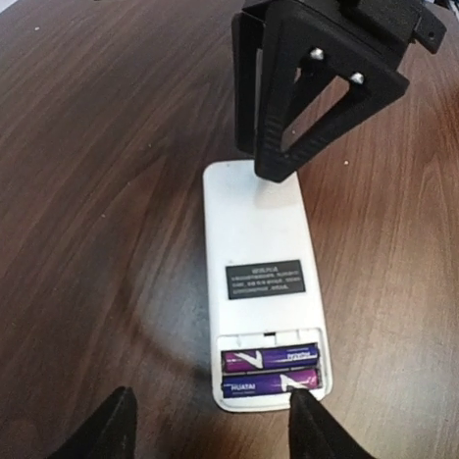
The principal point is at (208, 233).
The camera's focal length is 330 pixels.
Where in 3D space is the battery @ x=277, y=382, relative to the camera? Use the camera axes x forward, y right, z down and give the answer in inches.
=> 5.3, 1.2, 2.6
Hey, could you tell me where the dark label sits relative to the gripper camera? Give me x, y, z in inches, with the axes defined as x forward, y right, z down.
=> 6.0, 0.8, 0.9
